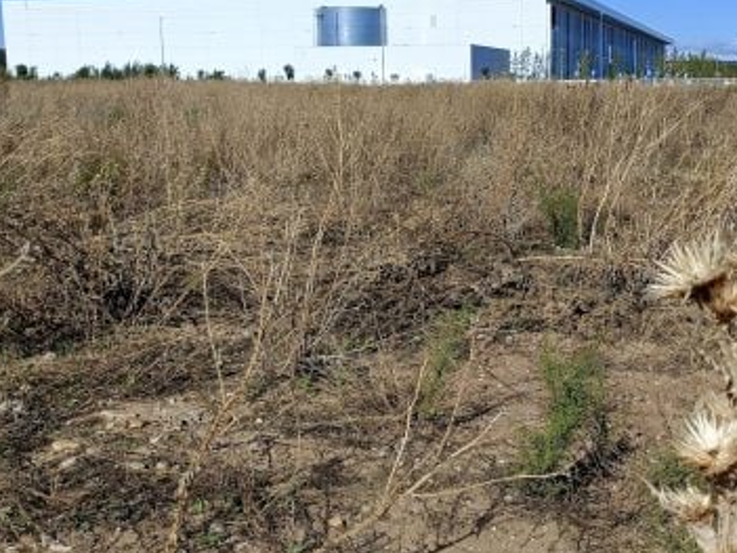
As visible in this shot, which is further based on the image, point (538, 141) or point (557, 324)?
point (538, 141)

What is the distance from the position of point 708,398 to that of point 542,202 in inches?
226

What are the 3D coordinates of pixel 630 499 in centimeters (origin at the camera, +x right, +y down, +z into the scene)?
(88, 75, 353)

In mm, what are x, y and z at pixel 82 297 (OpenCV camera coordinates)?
(-1367, 101, 5411)

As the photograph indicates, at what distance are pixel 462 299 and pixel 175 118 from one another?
438cm

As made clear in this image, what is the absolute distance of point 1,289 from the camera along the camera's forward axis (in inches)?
207

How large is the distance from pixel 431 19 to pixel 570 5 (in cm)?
678

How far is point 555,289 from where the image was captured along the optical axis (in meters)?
5.75

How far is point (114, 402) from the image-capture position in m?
4.54

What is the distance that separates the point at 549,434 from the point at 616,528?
413 millimetres

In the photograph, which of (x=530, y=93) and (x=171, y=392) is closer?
(x=171, y=392)

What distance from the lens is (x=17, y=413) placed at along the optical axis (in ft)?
14.2

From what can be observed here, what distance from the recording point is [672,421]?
4.25 metres

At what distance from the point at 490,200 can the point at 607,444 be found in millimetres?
3391

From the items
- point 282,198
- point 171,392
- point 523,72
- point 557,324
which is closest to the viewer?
point 171,392

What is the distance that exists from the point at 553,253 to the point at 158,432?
306 cm

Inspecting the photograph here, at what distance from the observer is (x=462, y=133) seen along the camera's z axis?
445 inches

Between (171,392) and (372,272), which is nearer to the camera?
(171,392)

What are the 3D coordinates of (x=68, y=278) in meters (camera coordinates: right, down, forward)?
(-1.44, 0.01, 5.44)

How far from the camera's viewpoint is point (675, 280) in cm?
124

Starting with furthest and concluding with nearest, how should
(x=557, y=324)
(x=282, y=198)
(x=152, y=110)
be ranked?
(x=152, y=110) → (x=282, y=198) → (x=557, y=324)

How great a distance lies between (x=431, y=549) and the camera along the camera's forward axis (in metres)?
3.27

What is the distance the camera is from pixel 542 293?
577cm
